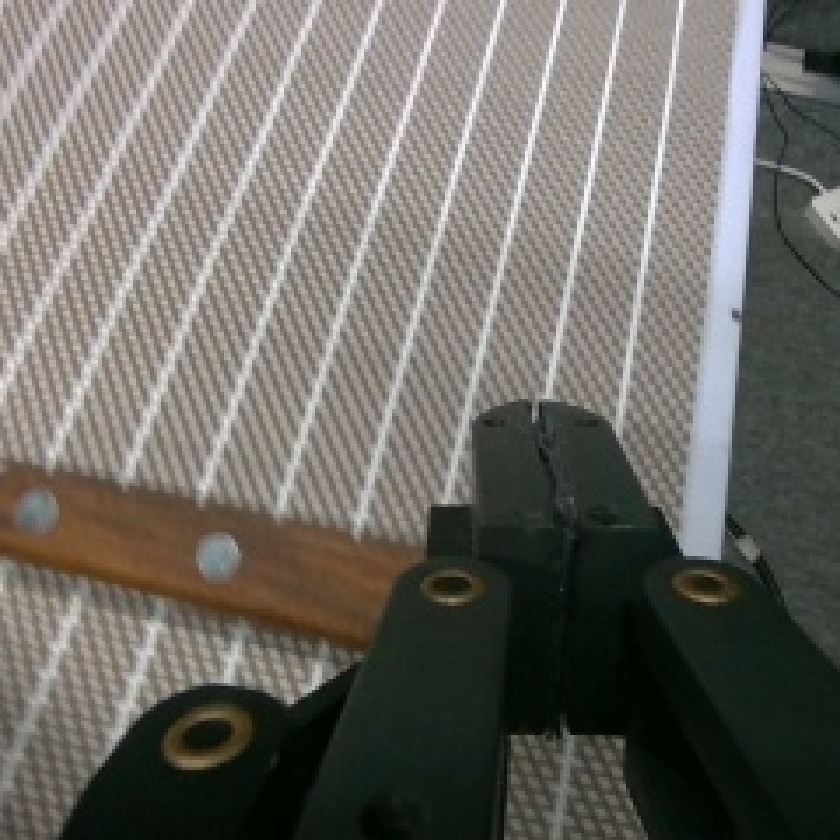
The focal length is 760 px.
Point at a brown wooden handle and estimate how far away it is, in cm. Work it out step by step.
Position in the image: (103, 533)
Edge pixels: (181, 598), (202, 509)
Size in the image = √((202 − 181)² + (598 − 509)²) = 91 px
Real size ≈ 1.3 cm
Depth = focal length × real size ÷ size in the image = 760 × 1.3 ÷ 91 = 10.9 cm
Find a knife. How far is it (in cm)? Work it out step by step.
Position in the image: (295, 575)
Edge pixels: (54, 567), (75, 479)
Size in the image = √((75 − 54)² + (567 − 479)²) = 90 px
Real size ≈ 1.4 cm
Depth = focal length × real size ÷ size in the image = 760 × 1.4 ÷ 90 = 11.8 cm
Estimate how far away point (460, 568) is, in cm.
7.2
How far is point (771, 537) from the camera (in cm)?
79.4
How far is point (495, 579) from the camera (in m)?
0.070
